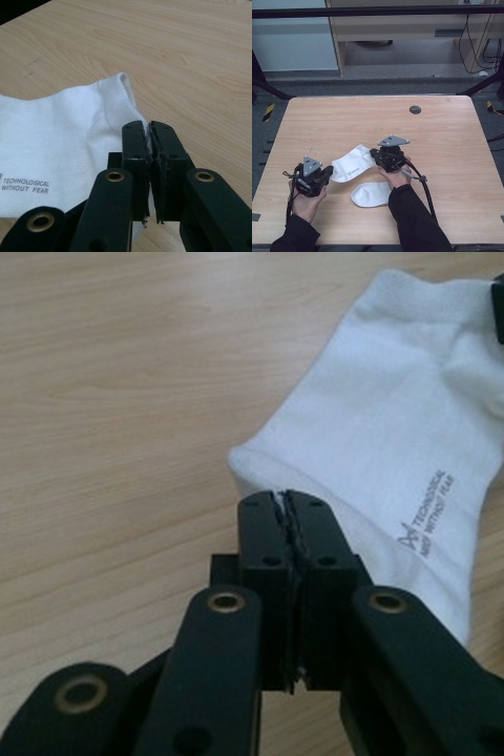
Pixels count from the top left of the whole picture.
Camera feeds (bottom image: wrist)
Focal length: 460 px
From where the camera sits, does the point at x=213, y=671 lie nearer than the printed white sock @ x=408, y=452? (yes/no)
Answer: yes
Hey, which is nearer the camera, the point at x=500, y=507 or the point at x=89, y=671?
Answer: the point at x=89, y=671
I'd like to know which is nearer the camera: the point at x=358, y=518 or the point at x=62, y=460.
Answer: the point at x=358, y=518
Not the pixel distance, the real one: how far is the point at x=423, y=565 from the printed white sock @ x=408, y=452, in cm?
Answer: 4.5 centimeters
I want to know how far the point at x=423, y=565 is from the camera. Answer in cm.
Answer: 12.2 centimeters
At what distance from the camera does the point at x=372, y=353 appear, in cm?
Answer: 16.4 centimeters
